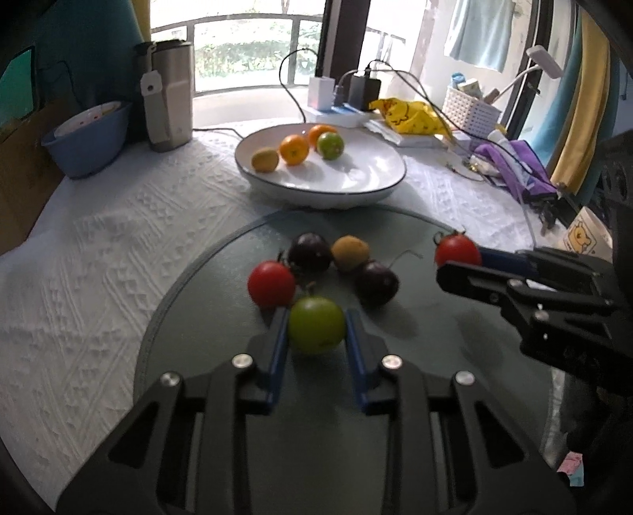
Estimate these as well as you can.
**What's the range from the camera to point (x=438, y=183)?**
28.0 centimetres

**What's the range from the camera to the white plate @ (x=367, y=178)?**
24.6 centimetres

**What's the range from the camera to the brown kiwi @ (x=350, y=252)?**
15.5 centimetres

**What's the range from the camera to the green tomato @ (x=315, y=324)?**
10.7 centimetres

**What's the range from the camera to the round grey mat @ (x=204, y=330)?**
12.9 centimetres

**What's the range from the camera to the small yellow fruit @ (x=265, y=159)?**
22.3 centimetres

